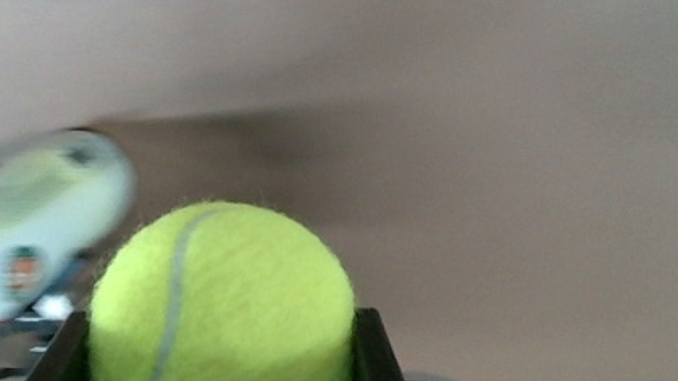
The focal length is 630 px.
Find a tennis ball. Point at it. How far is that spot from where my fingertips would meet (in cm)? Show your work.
Where the fingertips would meet: pixel (224, 335), depth ~ 16.4 cm
Tennis ball: pixel (223, 307), depth ~ 13.3 cm
Forward = object depth - fingertip depth = 13.3 - 16.4 = -3.1 cm
Right of the fingertips ~ 0.2 cm
Down from the fingertips ~ -1.7 cm
Distance = sqrt(forward**2 + right**2 + down**2) = sqrt((-3.1)**2 + 0.2**2 + (-1.7)**2) = 3.5 cm
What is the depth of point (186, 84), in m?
0.383
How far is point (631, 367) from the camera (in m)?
0.348
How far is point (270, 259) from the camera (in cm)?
14.3
